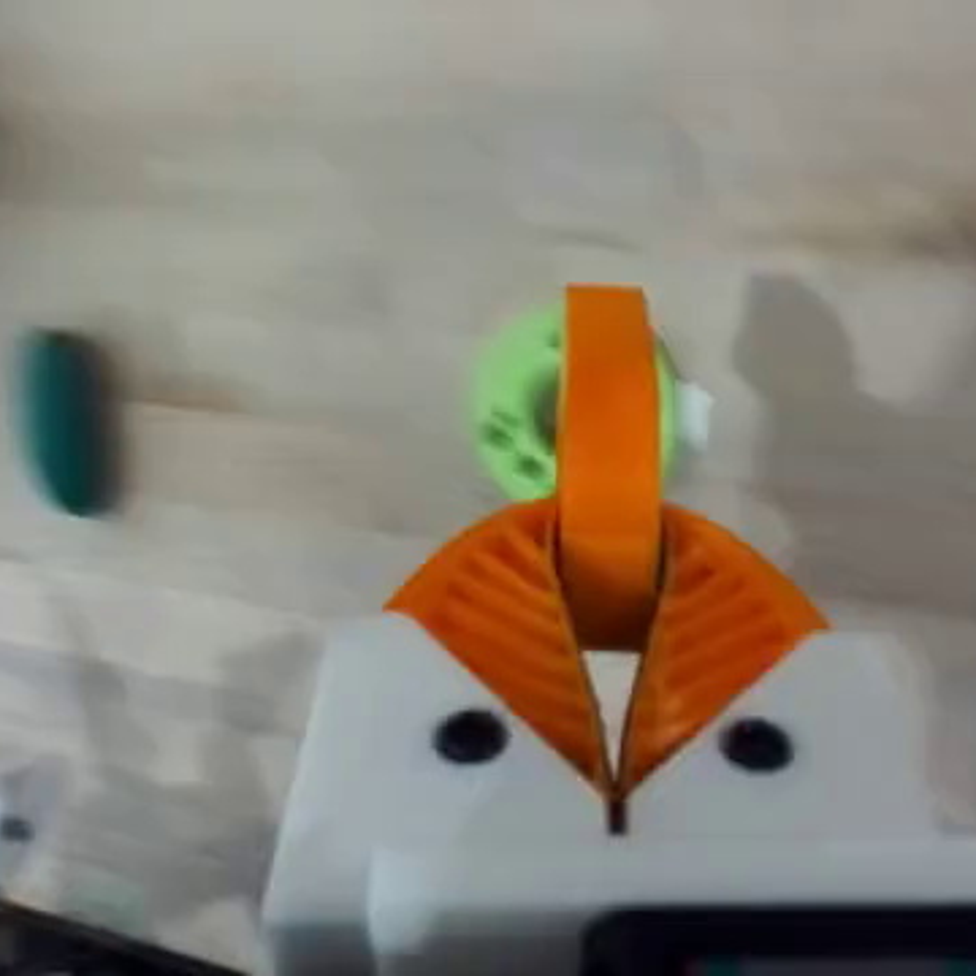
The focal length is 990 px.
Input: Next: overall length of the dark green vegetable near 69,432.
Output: I make the dark green vegetable near 69,432 about 8.8 centimetres.
